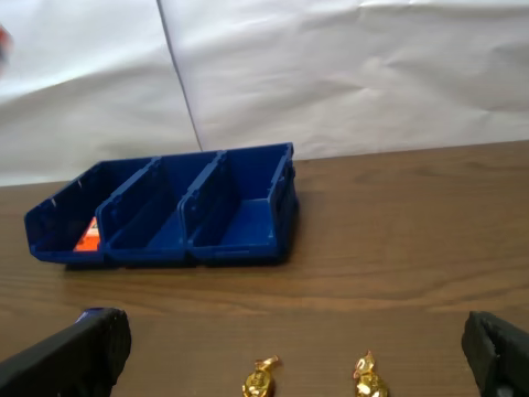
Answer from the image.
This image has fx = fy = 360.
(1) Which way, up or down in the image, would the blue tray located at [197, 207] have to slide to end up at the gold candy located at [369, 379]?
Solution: Down
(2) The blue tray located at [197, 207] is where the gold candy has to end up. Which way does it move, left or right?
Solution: Left
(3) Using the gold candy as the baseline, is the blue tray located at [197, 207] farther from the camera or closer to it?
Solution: Farther
